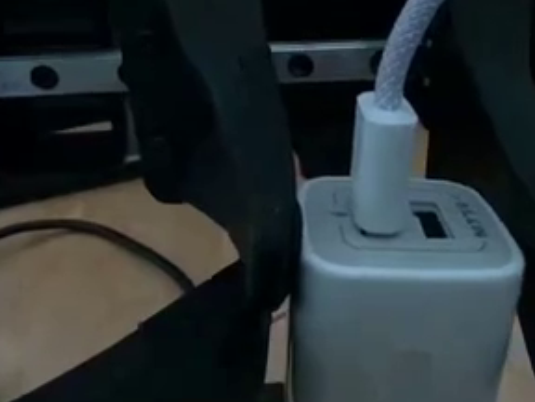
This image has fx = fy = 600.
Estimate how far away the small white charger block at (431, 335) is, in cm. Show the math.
Real size ≈ 3.1 cm
Edges: (289, 330), (508, 338)
Size in pixels = √((508 - 289)² + (338 - 330)²) = 219 px
Depth = focal length · real size / size in pixels = 600 · 3.1 / 219 = 8.5 cm
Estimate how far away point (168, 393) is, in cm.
6.0
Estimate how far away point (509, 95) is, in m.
0.10
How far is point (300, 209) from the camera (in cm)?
9.2
